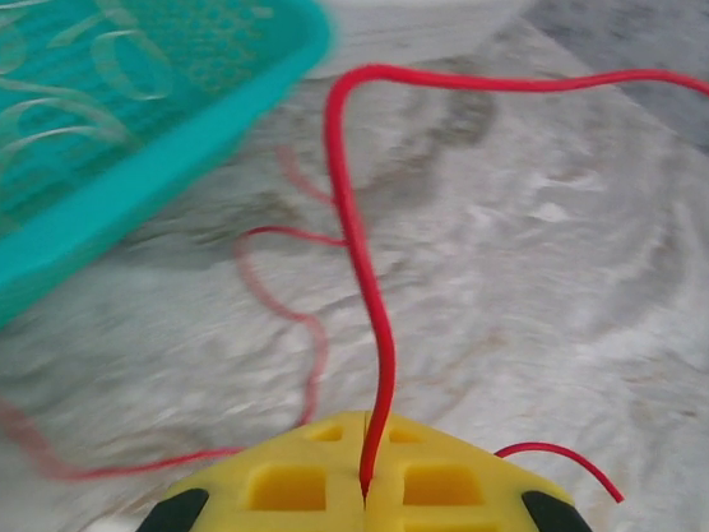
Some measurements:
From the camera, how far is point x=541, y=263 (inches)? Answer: 14.8 inches.
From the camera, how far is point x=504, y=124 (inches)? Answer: 17.3 inches.
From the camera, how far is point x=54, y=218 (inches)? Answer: 6.8 inches.
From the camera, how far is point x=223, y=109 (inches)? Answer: 8.5 inches.
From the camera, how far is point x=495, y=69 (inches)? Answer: 18.6 inches.
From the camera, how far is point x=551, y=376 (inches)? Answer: 13.0 inches.
